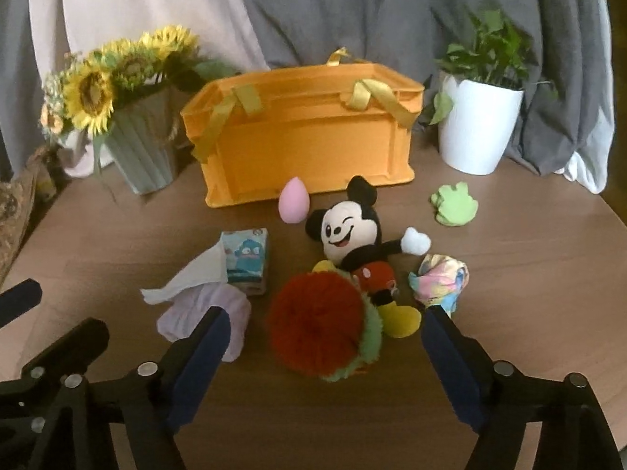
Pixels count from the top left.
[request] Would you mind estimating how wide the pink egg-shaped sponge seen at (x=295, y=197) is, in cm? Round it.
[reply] 4
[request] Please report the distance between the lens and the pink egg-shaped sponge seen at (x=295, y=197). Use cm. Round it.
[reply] 34
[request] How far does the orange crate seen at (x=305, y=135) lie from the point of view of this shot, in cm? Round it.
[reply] 33
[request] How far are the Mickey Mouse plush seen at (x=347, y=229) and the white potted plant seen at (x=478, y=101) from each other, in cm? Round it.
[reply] 27
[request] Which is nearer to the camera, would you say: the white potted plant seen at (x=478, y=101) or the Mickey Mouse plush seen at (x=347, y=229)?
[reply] Mickey Mouse plush
